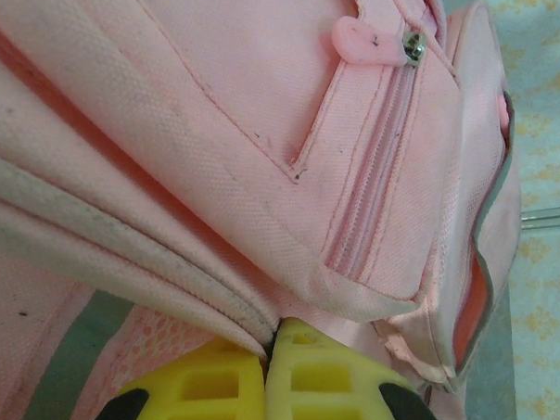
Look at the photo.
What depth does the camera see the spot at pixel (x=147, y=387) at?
I'd estimate 2.5 inches.

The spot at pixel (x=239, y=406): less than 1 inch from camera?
no

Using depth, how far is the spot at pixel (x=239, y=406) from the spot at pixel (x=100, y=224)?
About 1.5 inches apart.

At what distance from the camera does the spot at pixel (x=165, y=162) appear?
It's 2.6 inches away.

